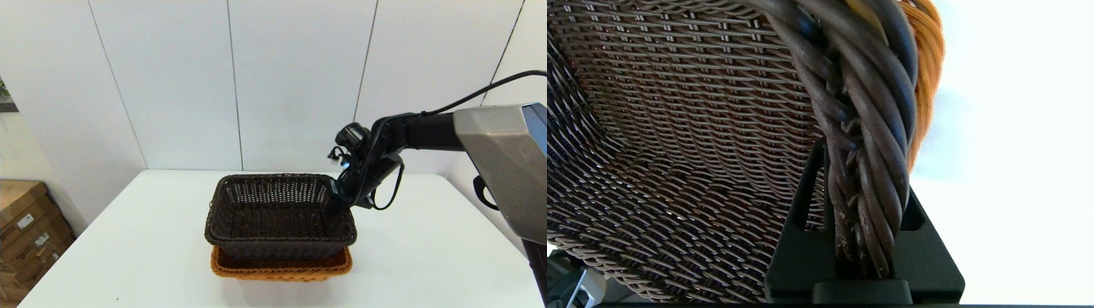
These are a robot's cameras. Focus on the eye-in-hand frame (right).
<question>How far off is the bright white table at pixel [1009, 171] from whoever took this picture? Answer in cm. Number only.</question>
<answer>24.8</answer>
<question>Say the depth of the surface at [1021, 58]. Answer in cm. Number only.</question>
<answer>20.4</answer>
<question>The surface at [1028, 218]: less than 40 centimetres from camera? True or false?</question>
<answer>True.</answer>
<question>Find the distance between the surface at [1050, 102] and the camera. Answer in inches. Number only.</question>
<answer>8.3</answer>
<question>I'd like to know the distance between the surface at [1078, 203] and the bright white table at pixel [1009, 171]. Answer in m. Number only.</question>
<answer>0.061</answer>
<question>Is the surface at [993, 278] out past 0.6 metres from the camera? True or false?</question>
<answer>False.</answer>
